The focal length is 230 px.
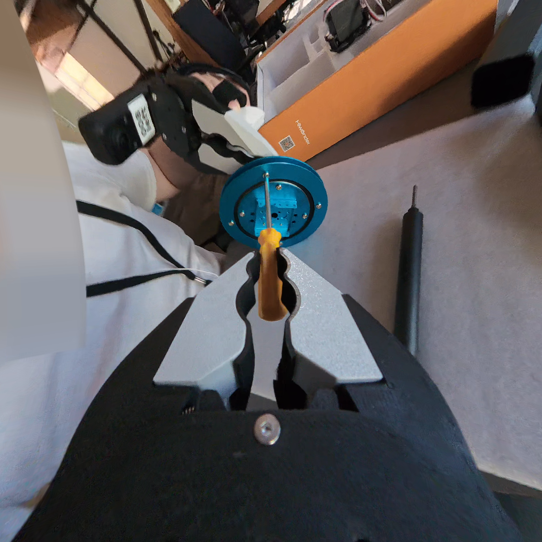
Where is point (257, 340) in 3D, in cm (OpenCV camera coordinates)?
(-1.5, 8.0, 26.1)

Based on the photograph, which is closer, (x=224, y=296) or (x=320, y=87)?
(x=224, y=296)

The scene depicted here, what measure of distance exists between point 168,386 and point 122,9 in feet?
23.64

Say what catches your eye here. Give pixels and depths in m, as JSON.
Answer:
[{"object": "blue assembly", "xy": [293, 187], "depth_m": 0.230}, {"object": "orange box", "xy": [366, 88], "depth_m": 0.295}, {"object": "black rod", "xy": [409, 272], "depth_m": 0.190}, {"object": "screwdriver", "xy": [268, 281], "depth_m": 0.130}]

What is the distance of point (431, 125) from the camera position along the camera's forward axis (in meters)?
0.27

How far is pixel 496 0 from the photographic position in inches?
9.37

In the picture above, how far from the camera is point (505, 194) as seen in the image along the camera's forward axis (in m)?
0.19

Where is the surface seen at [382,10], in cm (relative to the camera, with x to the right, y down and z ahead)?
(14.4, -33.7, 29.3)

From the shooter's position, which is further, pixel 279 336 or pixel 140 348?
pixel 279 336

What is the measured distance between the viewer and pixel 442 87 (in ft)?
0.94

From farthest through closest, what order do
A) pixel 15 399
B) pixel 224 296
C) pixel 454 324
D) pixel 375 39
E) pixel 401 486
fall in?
pixel 375 39 → pixel 15 399 → pixel 454 324 → pixel 224 296 → pixel 401 486

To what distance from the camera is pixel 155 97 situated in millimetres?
243

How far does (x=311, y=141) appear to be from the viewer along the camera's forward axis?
0.35m

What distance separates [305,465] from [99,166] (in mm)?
443

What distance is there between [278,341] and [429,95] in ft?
1.19

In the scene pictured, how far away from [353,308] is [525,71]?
299 millimetres

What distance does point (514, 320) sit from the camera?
0.501ft

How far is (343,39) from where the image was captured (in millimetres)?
326
